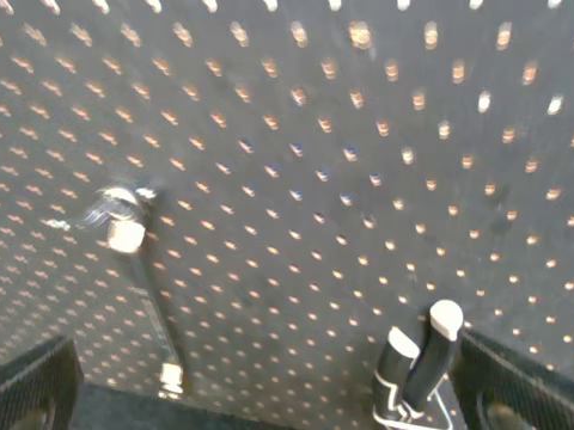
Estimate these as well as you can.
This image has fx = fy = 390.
How do the spot at pixel (x=146, y=212) and the spot at pixel (x=221, y=88) compare, which is closer to the camera? Return JSON.

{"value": "spot at pixel (x=221, y=88)"}

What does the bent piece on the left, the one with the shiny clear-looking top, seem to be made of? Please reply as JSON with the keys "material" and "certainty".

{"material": "possibly metal or plastic", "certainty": "low, as it is blurry and partly washed out by glare"}

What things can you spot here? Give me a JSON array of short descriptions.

["dark panel full of small holes", "slim dark fitting with pale, shiny ends", "pair of dark prongs with white tips", "ribbed dark gripper fingers at the lower corners"]

Is the pegboard at (x=360, y=142) at a shallower depth than the spot at pixel (x=465, y=294)? Return JSON.

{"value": true}

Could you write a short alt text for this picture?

A blurry close-up of a dark perforated panel with fittings attached to it and gripper fingers at the lower corners.

depth of the spot at (x=122, y=221)
(Unit: millimeters) Return JSON.

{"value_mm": 203}

Is the spot at pixel (x=481, y=53) in front of the spot at pixel (x=152, y=127), as seen from the camera? Return JSON.

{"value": true}

